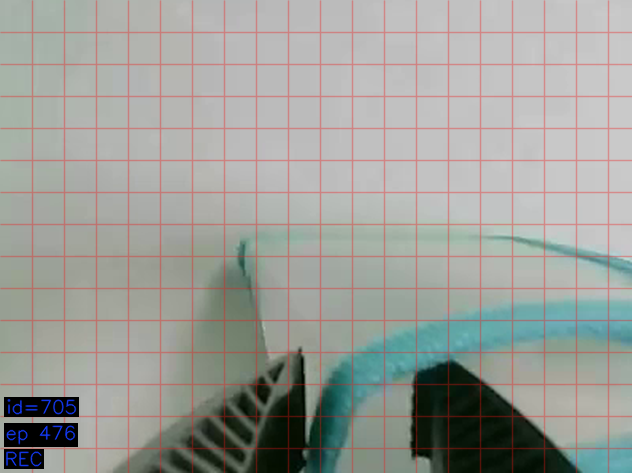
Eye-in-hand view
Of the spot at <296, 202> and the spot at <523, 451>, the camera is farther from the spot at <296, 202>.
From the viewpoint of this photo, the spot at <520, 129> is 36 centimeters away.
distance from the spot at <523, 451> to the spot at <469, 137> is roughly 27 centimeters
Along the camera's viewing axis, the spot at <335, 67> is 37 centimeters out.
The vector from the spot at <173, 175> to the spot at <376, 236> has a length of 10 centimeters.
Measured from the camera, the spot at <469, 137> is 36 centimeters away.
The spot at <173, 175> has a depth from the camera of 35 centimeters.
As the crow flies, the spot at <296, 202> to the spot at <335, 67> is 8 centimeters.
